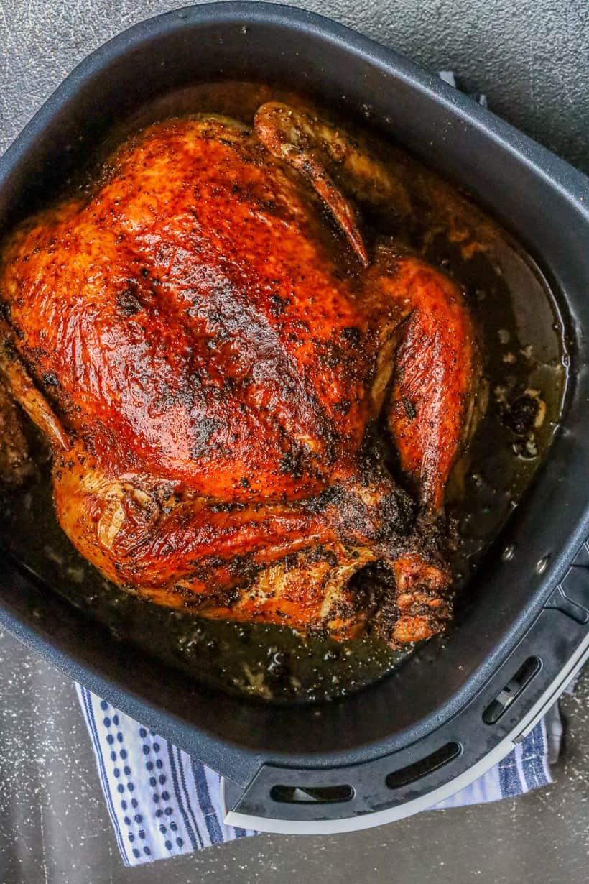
> I'm curious how long the basket vent slot seen at (312, 794) is.
~39 mm
> Width of the basket vent slot seen at (312, 794) please.
~8 mm
